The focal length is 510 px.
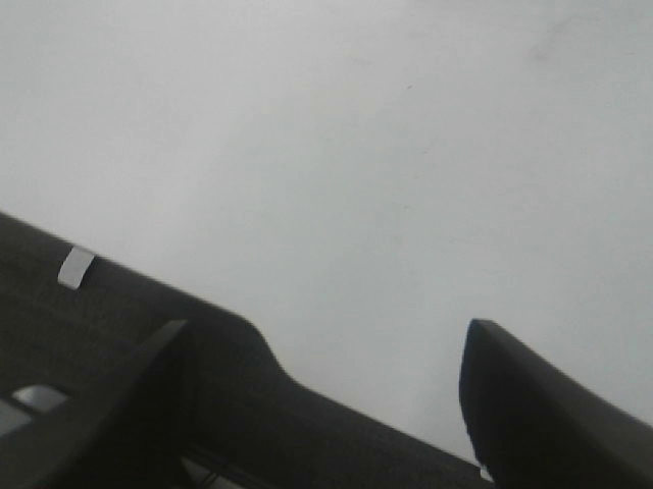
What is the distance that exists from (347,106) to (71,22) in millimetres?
271

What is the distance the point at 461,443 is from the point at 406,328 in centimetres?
7.4

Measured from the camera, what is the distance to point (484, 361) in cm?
10.7

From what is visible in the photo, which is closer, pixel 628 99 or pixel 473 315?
pixel 473 315

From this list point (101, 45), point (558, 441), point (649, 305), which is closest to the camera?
point (558, 441)

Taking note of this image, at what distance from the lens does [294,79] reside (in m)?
0.42

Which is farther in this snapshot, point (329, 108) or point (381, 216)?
point (329, 108)

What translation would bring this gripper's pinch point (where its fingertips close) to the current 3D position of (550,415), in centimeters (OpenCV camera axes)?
(3.6, -0.1, -3.8)

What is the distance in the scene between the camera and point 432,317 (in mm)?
335

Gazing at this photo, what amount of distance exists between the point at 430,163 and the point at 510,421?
0.972ft

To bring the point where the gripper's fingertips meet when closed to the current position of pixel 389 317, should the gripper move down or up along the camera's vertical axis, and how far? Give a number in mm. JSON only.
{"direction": "down", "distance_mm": 30}

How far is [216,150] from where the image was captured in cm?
40.1

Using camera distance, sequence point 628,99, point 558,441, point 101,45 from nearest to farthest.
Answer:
point 558,441 < point 628,99 < point 101,45

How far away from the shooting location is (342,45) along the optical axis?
42.7cm

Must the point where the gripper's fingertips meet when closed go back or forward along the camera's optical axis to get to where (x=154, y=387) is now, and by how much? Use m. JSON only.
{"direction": "back", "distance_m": 0.025}

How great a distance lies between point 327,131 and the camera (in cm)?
39.7

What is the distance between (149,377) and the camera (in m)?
0.09

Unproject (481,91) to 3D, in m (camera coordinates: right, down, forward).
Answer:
(0.120, -0.104, 0.396)

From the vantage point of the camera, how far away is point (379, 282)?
1.140 ft

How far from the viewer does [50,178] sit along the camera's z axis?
0.41 meters

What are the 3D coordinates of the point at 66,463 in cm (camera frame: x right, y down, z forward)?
(-3.2, 2.9, 6.4)

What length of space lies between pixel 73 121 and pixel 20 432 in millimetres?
407

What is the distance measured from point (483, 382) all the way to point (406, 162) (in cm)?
28.5

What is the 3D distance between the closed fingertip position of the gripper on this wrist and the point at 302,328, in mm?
224

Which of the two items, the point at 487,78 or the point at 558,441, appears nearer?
the point at 558,441

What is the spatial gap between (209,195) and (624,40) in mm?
343

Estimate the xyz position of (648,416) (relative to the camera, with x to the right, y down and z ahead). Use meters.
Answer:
(0.188, 0.112, 0.300)
